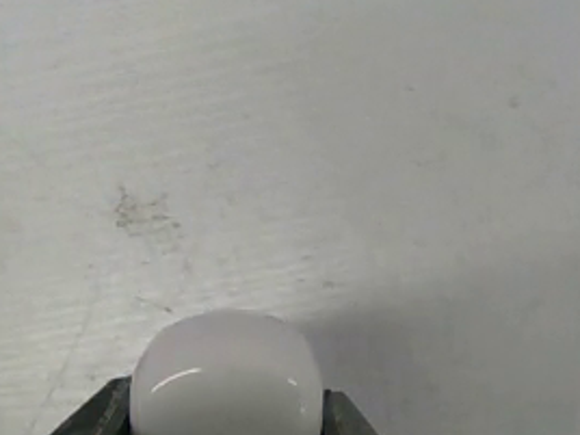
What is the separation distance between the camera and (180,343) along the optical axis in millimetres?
120

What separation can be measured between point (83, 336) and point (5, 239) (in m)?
0.04

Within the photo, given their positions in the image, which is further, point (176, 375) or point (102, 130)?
point (102, 130)

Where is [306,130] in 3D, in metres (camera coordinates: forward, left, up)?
(0.243, -0.004, 0.024)

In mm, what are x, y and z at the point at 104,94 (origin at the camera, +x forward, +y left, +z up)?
(247, 53, 35)

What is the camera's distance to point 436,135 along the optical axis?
0.24 metres

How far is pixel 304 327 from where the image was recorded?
0.23 m

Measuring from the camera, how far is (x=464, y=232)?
0.775 feet

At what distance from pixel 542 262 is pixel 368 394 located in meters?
0.06

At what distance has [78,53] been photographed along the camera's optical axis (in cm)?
24.9

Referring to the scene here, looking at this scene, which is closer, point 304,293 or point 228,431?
point 228,431

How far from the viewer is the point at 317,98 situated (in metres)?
0.24

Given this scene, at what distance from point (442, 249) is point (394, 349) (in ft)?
0.10

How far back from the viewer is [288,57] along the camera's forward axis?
0.25m

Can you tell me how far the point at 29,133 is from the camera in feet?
0.81

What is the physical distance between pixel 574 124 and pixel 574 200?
0.02 m

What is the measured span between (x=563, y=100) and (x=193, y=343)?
0.517ft

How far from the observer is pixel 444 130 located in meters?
0.24

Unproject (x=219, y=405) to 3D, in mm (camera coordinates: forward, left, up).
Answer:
(115, 10, -26)

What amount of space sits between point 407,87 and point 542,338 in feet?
0.26

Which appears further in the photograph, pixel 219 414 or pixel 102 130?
pixel 102 130
